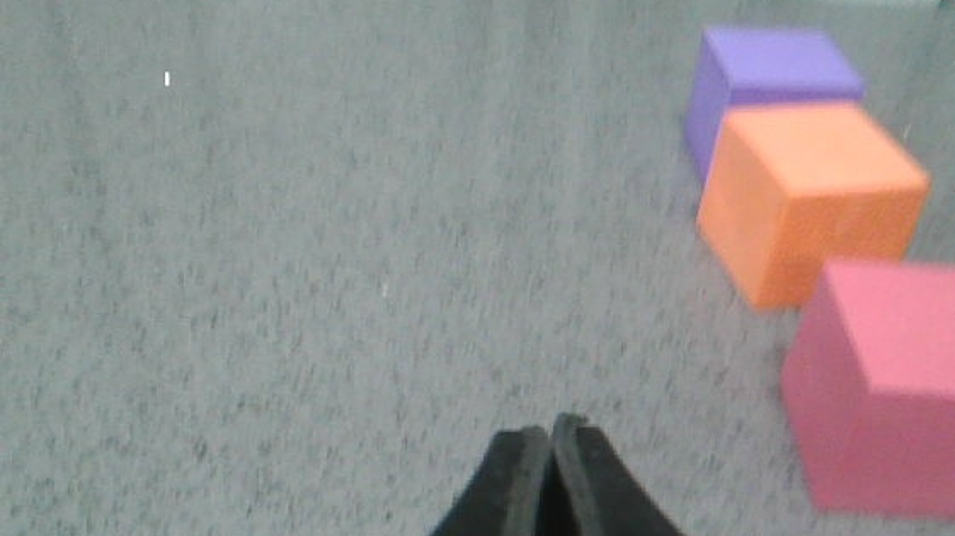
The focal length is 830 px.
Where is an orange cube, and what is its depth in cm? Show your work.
Location: (811, 184)
Opposite edges: (703, 236), (897, 145)
Size in the image = sqrt((897 - 703)^2 + (236 - 145)^2) = 214 px
True size: about 8.7 cm
Depth = focal length * true size / size in the image = 830 * 8.7 / 214 = 33.7 cm
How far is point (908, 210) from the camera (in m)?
0.322
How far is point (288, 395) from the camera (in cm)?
28.9
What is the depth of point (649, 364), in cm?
31.3
